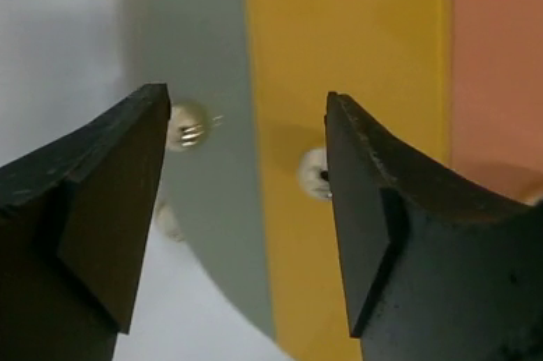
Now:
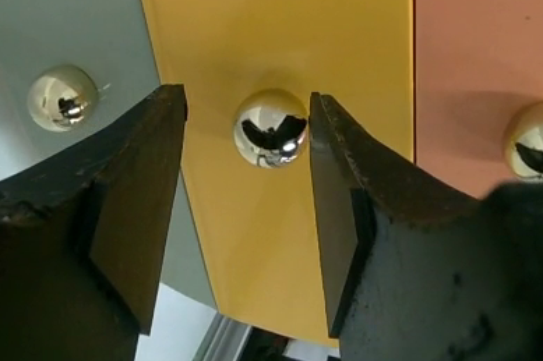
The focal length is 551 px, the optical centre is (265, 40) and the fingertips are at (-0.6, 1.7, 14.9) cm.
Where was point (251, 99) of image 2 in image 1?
[316, 142]
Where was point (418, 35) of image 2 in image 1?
[453, 107]
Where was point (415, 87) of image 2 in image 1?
[451, 150]
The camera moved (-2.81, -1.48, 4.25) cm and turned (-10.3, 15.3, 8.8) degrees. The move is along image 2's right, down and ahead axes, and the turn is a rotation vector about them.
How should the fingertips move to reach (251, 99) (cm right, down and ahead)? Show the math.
Same point in image 1: (316, 142)
Lens distortion: small
Corrected for the turn = (316, 142) rotated by (10.3, -15.3, -8.8) degrees = (176, 44)
Disparity in x = 176 - 251 = -75 px
Pixels from centre = 176 - 265 = -89 px
Depth = (focal length * move right - pixels from centre * move ahead) / disparity = (551 * (-2.81) - (-89) * 4.25) / (-75) = (-1548.31 - (-378.25)) / (-75) = -1170.06 / (-75) = 15.6 cm
Right of the camera = (x - centre x) * depth / focal length = (251 - 265) * 15.6 / 551 = -0.4 cm
Down from the camera = (y - centre y) * depth / focal length = (99 - 40) * 15.6 / 551 = 1.7 cm
Offset = (right, down, depth) - fingertips = (-0.4, 1.7, 15.6) - (-0.6, 1.7, 14.9) = (0.2, 0.0, 0.7) cm
Would closing now pinch that exact spot? yes
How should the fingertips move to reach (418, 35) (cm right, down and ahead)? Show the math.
Same point in image 1: (453, 107)
Lens distortion: small
Corrected for the turn = (453, 107) rotated by (10.3, -15.3, -8.8) degrees = (299, -10)
Disparity in x = 299 - 418 = -119 px
Pixels from centre = 299 - 265 = 34 px
Depth = (focal length * move right - pixels from centre * move ahead) / disparity = (551 * (-2.81) - 34 * 4.25) / (-119) = (-1548.31 - 144.5) / (-119) = -1692.81 / (-119) = 14.2 cm
Right of the camera = (x - centre x) * depth / focal length = (418 - 265) * 14.2 / 551 = 3.9 cm
Down from the camera = (y - centre y) * depth / focal length = (35 - 40) * 14.2 / 551 = -0.1 cm
Offset = (right, down, depth) - fingertips = (3.9, -0.1, 14.2) - (-0.6, 1.7, 14.9) = (4.5, -1.8, -0.7) cm
Would closing now pinch that exact spot? maybe
